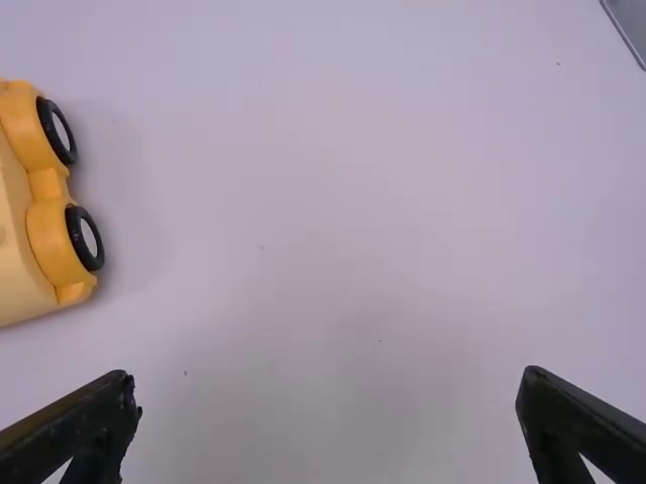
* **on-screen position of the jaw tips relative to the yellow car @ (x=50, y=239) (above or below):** below
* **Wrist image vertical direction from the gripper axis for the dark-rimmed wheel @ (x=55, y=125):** up
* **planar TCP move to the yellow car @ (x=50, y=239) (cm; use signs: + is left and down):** [9.4, -1.7]
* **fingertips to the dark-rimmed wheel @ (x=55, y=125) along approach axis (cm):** 8.8
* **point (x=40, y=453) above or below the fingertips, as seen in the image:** below
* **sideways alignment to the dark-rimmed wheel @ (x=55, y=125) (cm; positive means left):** 10.7
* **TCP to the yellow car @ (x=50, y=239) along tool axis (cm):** 5.1
